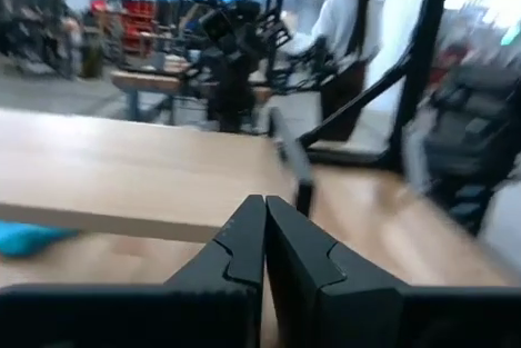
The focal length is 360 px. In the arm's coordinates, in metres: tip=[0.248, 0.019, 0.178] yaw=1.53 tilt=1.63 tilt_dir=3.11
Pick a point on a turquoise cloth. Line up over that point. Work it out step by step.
Turquoise cloth: at (18, 240)
Where the gripper would land: (245, 345)
Error right in the image ≈ -0.226 m
Error up in the image ≈ 0.242 m
Image right, in the arm's axes = (cos(yaw), sin(yaw)) = (cos(1.53), sin(1.53)) = (0.041, 0.999)
Image up, in the arm's axes = (-sin(yaw), cos(yaw)) = (-0.999, 0.041)
Move = error right × image right + error up × image up = -0.226 × (0.041, 0.999) + 0.242 × (-0.999, 0.041) = (-0.251, -0.216) m
Target = tip + move = (0.248, 0.019) + (-0.251, -0.216) = (-0.003, -0.197) m
Distance to move = √((-0.251)² + (-0.216)²) = 0.331 m
Already lined up (within 0.02 m)? 0.331 ≥ 0.02, so no
